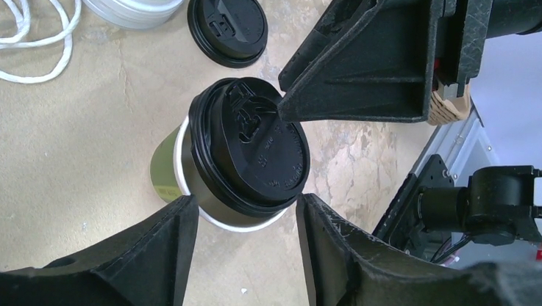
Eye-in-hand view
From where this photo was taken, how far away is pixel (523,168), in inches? ~14.2 in.
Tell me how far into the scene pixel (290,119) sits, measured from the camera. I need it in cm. ~18.5 cm.
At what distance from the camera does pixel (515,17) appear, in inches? ~5.8 in.
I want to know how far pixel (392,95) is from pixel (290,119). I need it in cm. ~5.7 cm.
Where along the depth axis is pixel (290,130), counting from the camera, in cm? ~20.9 cm.
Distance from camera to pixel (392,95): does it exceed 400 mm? No.
